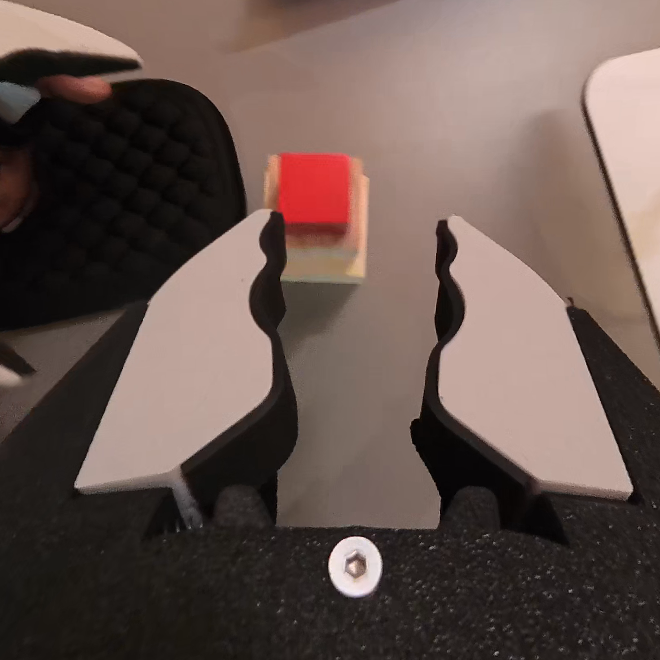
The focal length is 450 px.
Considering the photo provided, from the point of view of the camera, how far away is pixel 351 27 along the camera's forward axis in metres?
0.260

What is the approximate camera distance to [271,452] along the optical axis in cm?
7.8

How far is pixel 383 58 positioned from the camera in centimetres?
26.0

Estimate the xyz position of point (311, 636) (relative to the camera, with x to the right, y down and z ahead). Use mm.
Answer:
(-1, 29, 50)

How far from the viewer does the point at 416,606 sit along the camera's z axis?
0.169 ft

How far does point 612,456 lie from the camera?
66 mm

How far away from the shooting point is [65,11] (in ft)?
0.867

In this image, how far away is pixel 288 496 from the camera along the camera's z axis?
274 millimetres

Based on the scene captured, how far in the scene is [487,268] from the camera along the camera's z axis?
9.9 centimetres

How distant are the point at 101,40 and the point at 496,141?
0.217 metres

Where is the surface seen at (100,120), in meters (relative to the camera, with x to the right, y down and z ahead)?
(-0.128, -0.120, 0.249)

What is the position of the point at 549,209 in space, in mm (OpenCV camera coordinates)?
(137, -76, 262)

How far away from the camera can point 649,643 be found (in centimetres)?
4.8
